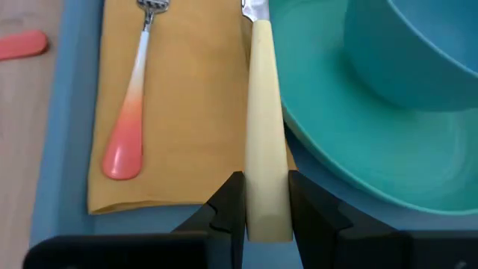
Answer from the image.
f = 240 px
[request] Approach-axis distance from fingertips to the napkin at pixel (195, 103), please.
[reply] 7.5 centimetres
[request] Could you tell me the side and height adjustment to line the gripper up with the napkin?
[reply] 4.3 centimetres to the left; 1.8 centimetres up
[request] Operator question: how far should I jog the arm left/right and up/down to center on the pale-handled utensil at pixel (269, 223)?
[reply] 0.1 centimetres to the right; 0.6 centimetres down
